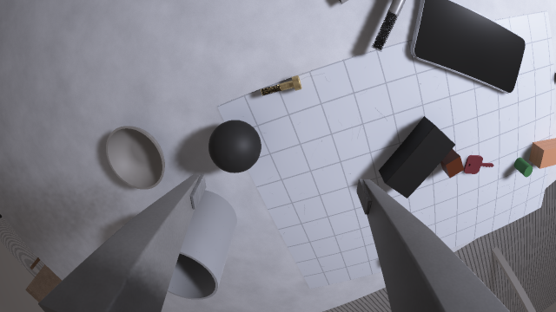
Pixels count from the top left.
i need the depth for the bowl at x=135, y=157
Use a full sentence.
The camera is separated from the bowl at x=135, y=157 by 336 millimetres.

Depth estimate for the block at x=416, y=158, please. Use a full sentence.
The camera sees the block at x=416, y=158 at a depth of 276 millimetres.

Compute the norm of the vector from the phone at x=467, y=43 to the cube at x=452, y=164. Use a full sentence.
The 3D distance between the phone at x=467, y=43 and the cube at x=452, y=164 comes to 143 millimetres.

Depth reading at the spot at pixel x=247, y=242? Use a full sentence.
The image puts the spot at pixel x=247, y=242 at a depth of 391 millimetres.

